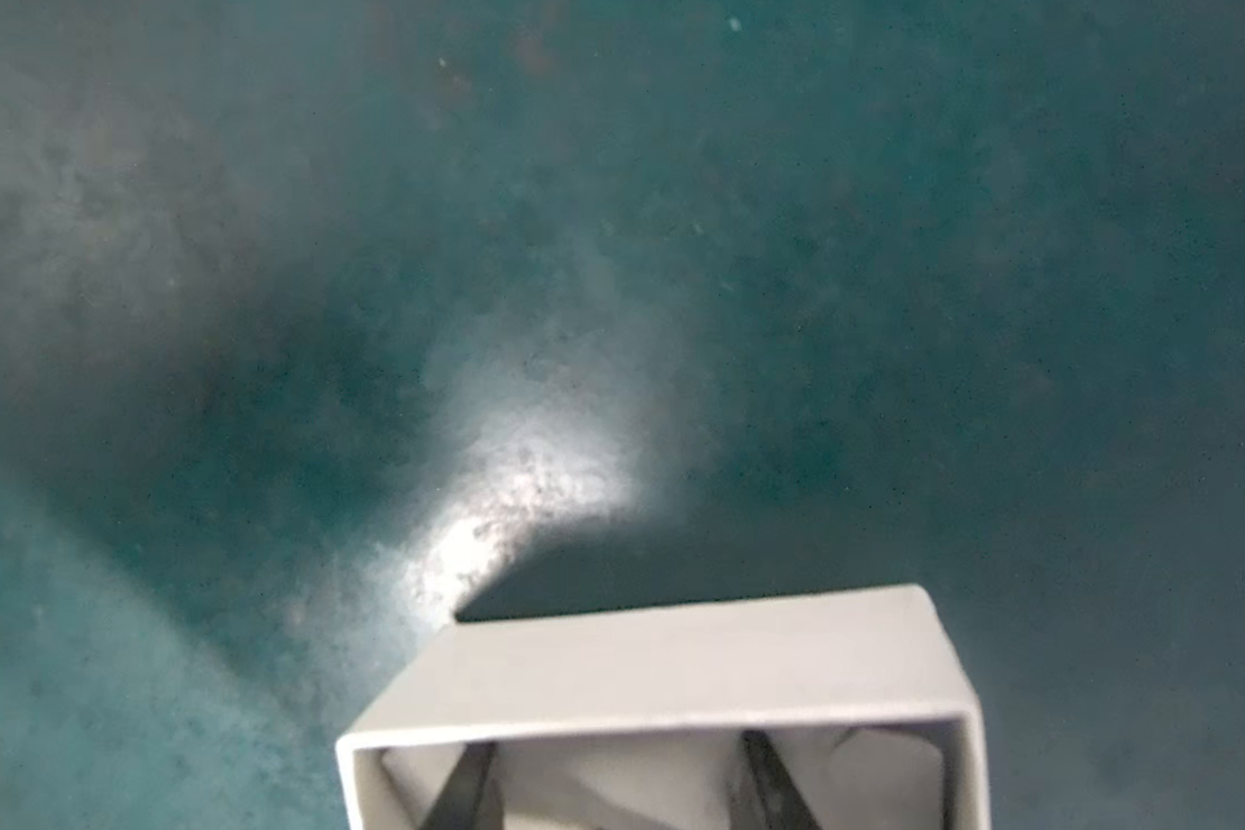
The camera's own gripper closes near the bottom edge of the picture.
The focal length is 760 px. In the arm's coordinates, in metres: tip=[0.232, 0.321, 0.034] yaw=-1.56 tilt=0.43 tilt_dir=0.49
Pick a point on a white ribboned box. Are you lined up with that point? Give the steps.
White ribboned box: pixel (612, 704)
Going straight down, the gripper lands at: (605, 779)
Gap right in the image ≈ 0.001 m
Gap up in the image ≈ 0.011 m
Image right, in the arm's axes = (cos(yaw), sin(yaw)) = (cos(-1.56), sin(-1.56)) = (0.011, -1.000)
Image up, in the arm's axes = (-sin(yaw), cos(yaw)) = (1.000, 0.011)
Move = gap right · image right + gap up · image up = 0.001 · (0.011, -1.000) + 0.011 · (1.000, 0.011) = (0.011, -0.001) m
New position = tip + move = (0.232, 0.321) + (0.011, -0.001) = (0.243, 0.320) m
Length of the move = √(0.011² + (-0.001)²) = 0.011 m
Lined up (within 0.02 m)? 0.011 < 0.02, so yes
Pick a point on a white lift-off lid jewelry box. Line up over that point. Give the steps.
White lift-off lid jewelry box: pixel (799, 667)
Going straight down, the gripper lands at: (605, 779)
Gap right in the image ≈ 0.023 m
Gap up in the image ≈ 0.016 m
Image right, in the arm's axes = (cos(yaw), sin(yaw)) = (cos(-1.56), sin(-1.56)) = (0.011, -1.000)
Image up, in the arm's axes = (-sin(yaw), cos(yaw)) = (1.000, 0.011)
Move = gap right · image right + gap up · image up = 0.023 · (0.011, -1.000) + 0.016 · (1.000, 0.011) = (0.016, -0.023) m
New position = tip + move = (0.232, 0.321) + (0.016, -0.023) = (0.248, 0.298) m
Length of the move = √(0.016² + (-0.023)²) = 0.028 m
Lined up to begin with (within 0.02 m)? 0.028 ≥ 0.02, so no
